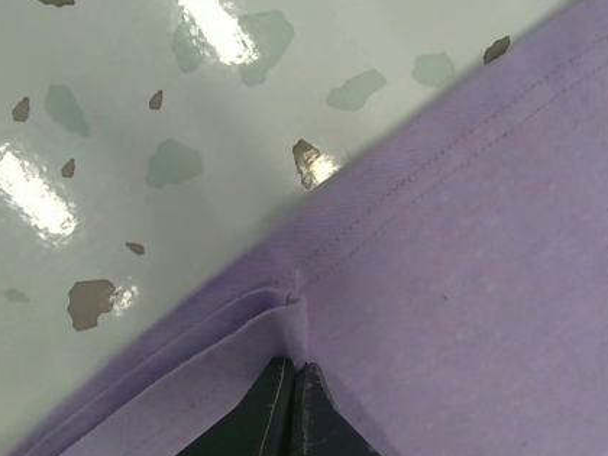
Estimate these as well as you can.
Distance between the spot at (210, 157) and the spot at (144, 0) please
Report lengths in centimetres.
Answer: 4.1 centimetres.
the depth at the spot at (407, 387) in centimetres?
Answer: 17.5 centimetres.
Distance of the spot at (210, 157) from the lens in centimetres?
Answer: 15.5 centimetres.
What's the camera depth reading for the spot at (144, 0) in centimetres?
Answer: 14.7 centimetres.
